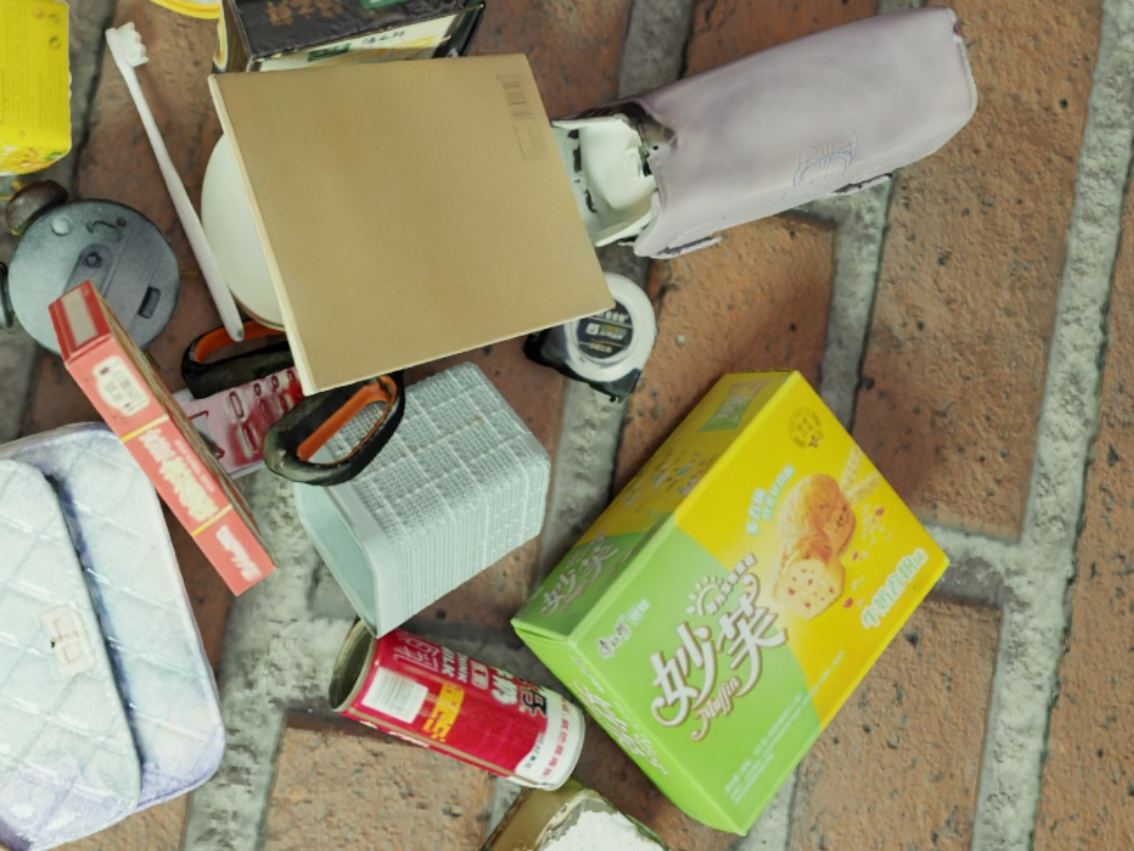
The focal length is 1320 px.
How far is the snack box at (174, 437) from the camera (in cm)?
63.0
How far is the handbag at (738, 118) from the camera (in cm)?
72.4
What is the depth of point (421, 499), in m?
0.640
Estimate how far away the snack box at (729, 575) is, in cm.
74.2
